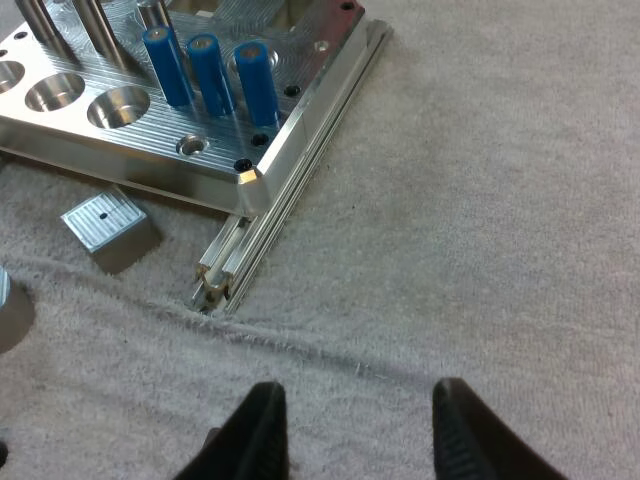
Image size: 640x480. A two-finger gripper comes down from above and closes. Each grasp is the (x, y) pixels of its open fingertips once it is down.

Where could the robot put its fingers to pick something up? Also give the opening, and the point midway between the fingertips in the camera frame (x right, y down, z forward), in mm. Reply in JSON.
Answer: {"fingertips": [[143, 85], [204, 68]], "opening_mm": 37, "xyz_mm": [-93, -105, 371]}

